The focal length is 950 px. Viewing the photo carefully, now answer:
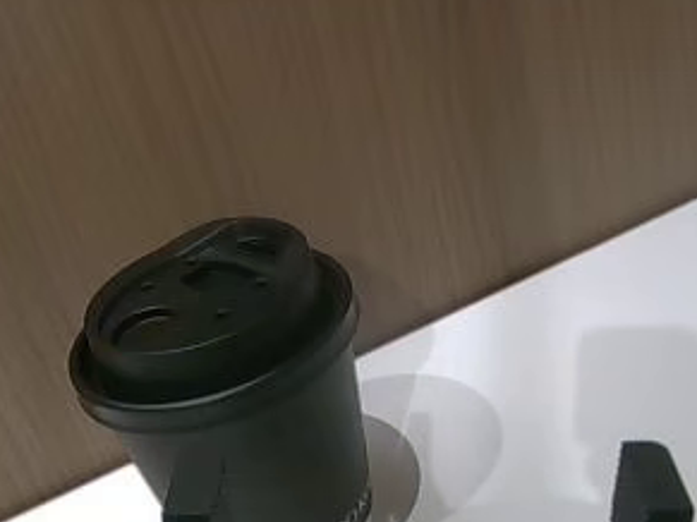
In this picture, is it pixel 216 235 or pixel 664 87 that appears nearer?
pixel 216 235

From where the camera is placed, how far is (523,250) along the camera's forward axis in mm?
452

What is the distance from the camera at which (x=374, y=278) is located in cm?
42.2

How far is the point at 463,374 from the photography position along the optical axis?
0.402 meters

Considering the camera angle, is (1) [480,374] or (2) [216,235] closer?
(2) [216,235]

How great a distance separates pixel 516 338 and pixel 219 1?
18.9 cm

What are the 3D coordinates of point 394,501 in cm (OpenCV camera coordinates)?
(1.7, 8.9, 34.5)

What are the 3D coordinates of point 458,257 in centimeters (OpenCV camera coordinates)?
(5.2, -0.2, 43.7)

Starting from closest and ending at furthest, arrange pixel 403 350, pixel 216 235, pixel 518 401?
pixel 216 235, pixel 518 401, pixel 403 350

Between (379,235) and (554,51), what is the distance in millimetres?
113

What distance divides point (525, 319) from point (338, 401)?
161 millimetres

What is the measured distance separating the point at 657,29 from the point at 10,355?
12.49 inches

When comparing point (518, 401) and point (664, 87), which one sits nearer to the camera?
point (518, 401)

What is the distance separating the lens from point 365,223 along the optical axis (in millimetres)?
409

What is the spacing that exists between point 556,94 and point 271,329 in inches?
8.55

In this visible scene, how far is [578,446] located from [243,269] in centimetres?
14.6

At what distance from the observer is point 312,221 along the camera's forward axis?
398 mm

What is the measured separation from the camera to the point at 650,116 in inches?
17.84

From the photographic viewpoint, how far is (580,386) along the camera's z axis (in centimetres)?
37.6

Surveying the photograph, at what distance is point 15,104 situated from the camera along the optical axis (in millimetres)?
334

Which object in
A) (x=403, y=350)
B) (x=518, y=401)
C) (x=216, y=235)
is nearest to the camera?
(x=216, y=235)

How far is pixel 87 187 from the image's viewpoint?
35.5 centimetres

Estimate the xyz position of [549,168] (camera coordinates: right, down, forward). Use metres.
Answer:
(0.095, -0.043, 0.440)
